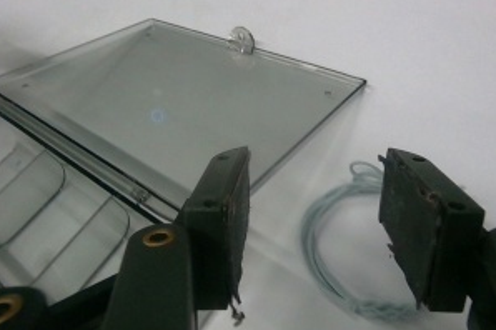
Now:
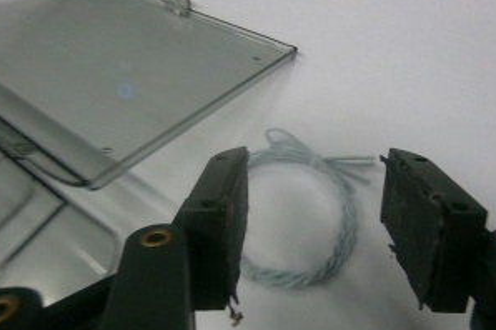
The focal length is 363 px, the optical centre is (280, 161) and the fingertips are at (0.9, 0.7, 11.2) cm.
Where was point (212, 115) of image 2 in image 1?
[298, 153]
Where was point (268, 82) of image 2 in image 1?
[343, 115]
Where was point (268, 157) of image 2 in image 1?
[354, 190]
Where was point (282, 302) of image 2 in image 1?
out of view
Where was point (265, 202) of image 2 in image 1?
[357, 233]
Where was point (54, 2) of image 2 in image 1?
[124, 48]
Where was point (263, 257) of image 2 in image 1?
[361, 289]
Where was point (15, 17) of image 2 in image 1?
[91, 64]
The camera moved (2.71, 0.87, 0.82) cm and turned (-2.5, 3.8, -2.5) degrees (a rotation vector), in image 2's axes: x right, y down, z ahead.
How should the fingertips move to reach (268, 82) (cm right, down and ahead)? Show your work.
Match in image 1: (343, 115)
Lens distortion: small
Corrected for the turn = (343, 115) rotated by (2.5, -3.8, 2.5) degrees = (321, 102)
Shift in x = 321 − 268 = 53 px
Pixels from centre = 321 − 280 = 41 px
Depth = (focal length × move right − pixels from centre × move ahead) / shift = (363 × 2.71 − 41 × 0.82) / 53 = (983.73 − 33.62) / 53 = 950.11 / 53 = 17.9 cm
Right of the camera = (x − centre x) × depth / focal length = (268 − 280) × 17.9 / 363 = -0.6 cm
Down from the camera = (y − centre y) × depth / focal length = (82 − 161) × 17.9 / 363 = -3.9 cm
From the fingertips = (right, down, depth) − fingertips = (-0.6, -3.9, 17.9) − (0.9, 0.7, 11.2) = (-1.5, -4.6, 6.7) cm
Would closing now pinch that exact spot? no
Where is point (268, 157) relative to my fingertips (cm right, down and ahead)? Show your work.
Match in image 1: (354, 190)
Lens distortion: small
Corrected for the turn = (354, 190) rotated by (2.5, -3.8, 2.5) degrees = (328, 177)
Shift in x = 328 − 268 = 60 px
Pixels from centre = 328 − 280 = 48 px
Depth = (focal length × move right − pixels from centre × move ahead) / shift = (363 × 2.71 − 48 × 0.82) / 60 = (983.73 − 39.36) / 60 = 944.37 / 60 = 15.7 cm
Right of the camera = (x − centre x) × depth / focal length = (268 − 280) × 15.7 / 363 = -0.5 cm
Down from the camera = (y − centre y) × depth / focal length = (157 − 161) × 15.7 / 363 = -0.2 cm
From the fingertips = (right, down, depth) − fingertips = (-0.5, -0.2, 15.7) − (0.9, 0.7, 11.2) = (-1.4, -0.9, 4.5) cm
Would closing now pinch that exact spot? no
